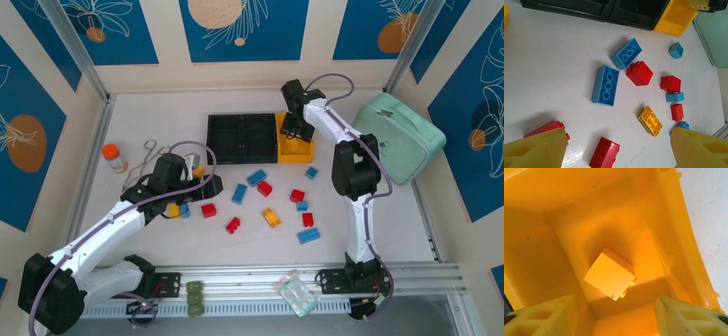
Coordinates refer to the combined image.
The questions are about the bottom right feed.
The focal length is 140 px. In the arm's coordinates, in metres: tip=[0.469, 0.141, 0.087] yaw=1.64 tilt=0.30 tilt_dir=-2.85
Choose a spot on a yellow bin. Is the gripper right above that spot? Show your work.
Yellow bin: at (668, 238)
Where the gripper would land: (619, 283)
Gap right in the image ≈ 0.034 m
Gap up in the image ≈ 0.043 m
Image right, in the arm's axes = (cos(yaw), sin(yaw)) = (cos(1.64), sin(1.64)) = (-0.069, 0.998)
Image up, in the arm's axes = (-sin(yaw), cos(yaw)) = (-0.998, -0.069)
Move = gap right × image right + gap up × image up = 0.034 × (-0.069, 0.998) + 0.043 × (-0.998, -0.069) = (-0.045, 0.031) m
New position = tip + move = (0.469, 0.141) + (-0.045, 0.031) = (0.424, 0.172) m
Distance to move = √((-0.045)² + 0.031²) = 0.055 m
Lined up (within 0.02 m)? 0.055 ≥ 0.02, so no
